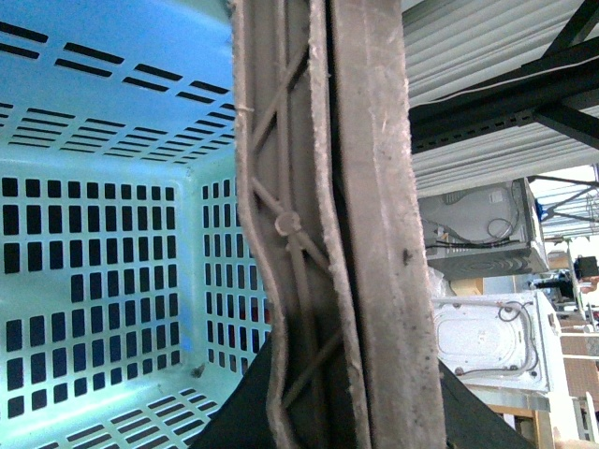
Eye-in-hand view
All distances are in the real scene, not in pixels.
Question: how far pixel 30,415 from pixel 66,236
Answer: The Euclidean distance from pixel 30,415 to pixel 66,236 measures 5.1 inches.

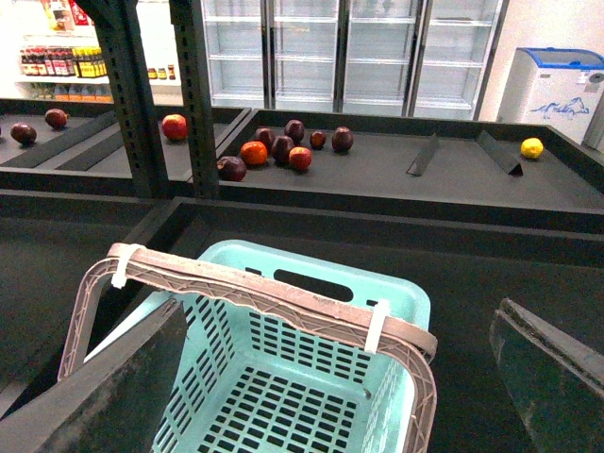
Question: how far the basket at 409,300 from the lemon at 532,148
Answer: The Euclidean distance from the basket at 409,300 to the lemon at 532,148 measures 45.6 inches.

